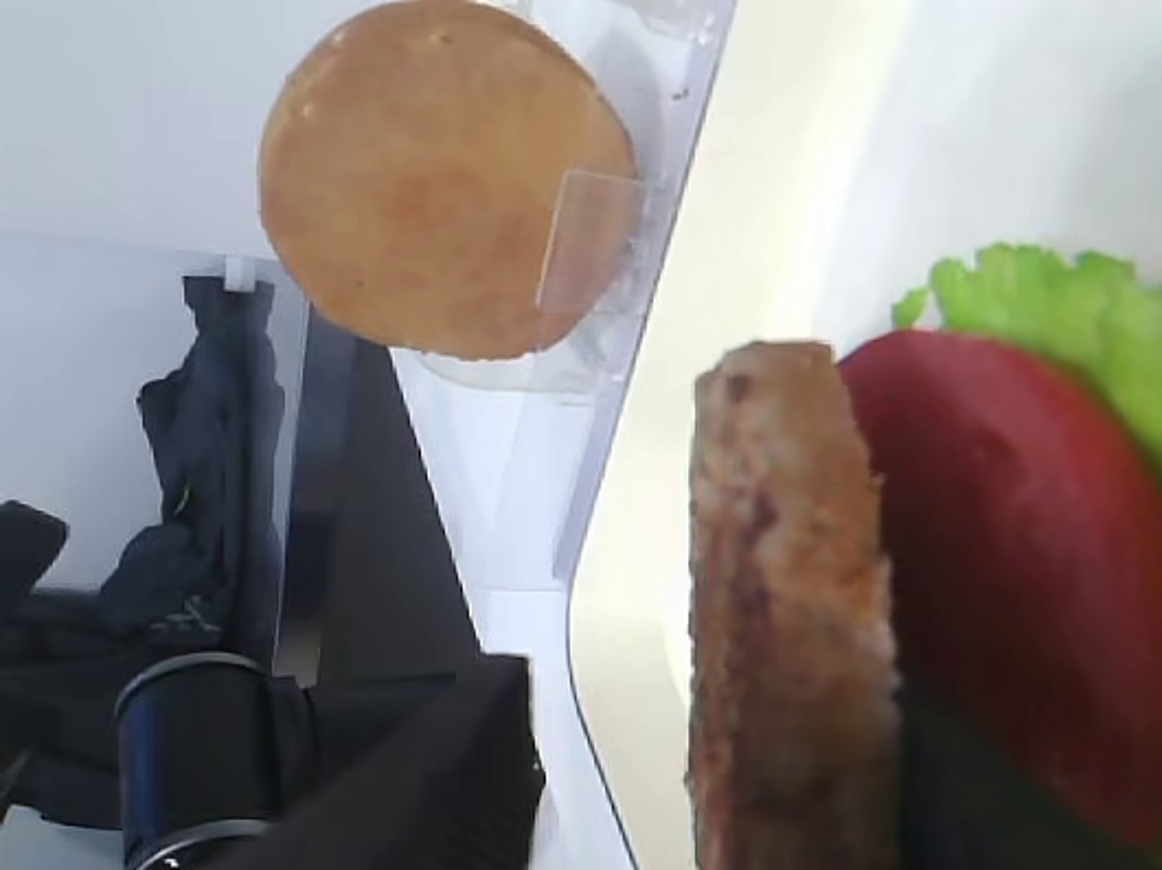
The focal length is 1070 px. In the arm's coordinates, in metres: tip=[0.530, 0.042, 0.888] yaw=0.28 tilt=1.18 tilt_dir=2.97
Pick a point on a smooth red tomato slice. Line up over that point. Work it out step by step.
Smooth red tomato slice: at (1040, 579)
Going straight down, the gripper lands at: (958, 695)
Gap right in the picture ≈ 0.015 m
Gap up in the picture ≈ 0.015 m
Picture right, in the arm's axes = (cos(yaw), sin(yaw)) = (cos(0.28), sin(0.28)) = (0.961, 0.276)
Picture up, in the arm's axes = (-sin(yaw), cos(yaw)) = (-0.276, 0.961)
Move = gap right × picture right + gap up × picture up = 0.015 × (0.961, 0.276) + 0.015 × (-0.276, 0.961) = (0.010, 0.019) m
Goal = tip + move = (0.530, 0.042) + (0.010, 0.019) = (0.540, 0.061) m
Distance to move = √(0.010² + 0.019²) = 0.021 m
Lined up before moving (within 0.02 m)? 0.021 ≥ 0.02, so no
